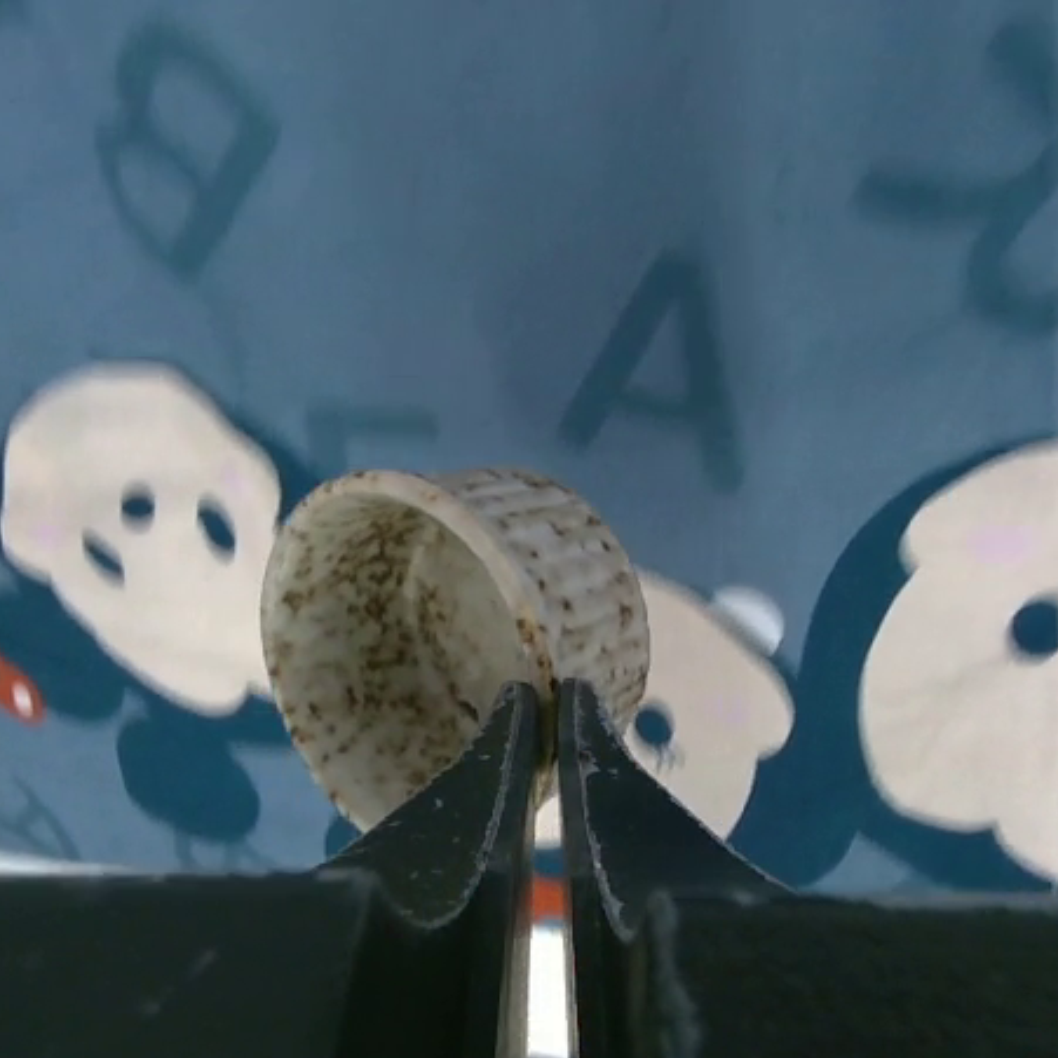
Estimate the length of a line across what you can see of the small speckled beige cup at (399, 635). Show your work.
Actual size ≈ 7.5 cm
Edge pixels: (271, 685), (621, 551)
Size in the image = √((621 - 271)² + (685 - 551)²) = 375 px
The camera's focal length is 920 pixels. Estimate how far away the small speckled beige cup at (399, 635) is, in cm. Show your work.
Distance from the camera = focal length · actual size / size in the image = 920 · 7.5 / 375 = 18.4 cm
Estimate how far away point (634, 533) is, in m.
0.26
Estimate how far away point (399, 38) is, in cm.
21.6
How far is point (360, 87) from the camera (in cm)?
22.5
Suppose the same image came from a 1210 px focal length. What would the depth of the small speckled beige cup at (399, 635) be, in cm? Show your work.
Distance from the camera = focal length · actual size / size in the image = 1210 · 7.5 / 375 = 24.2 cm
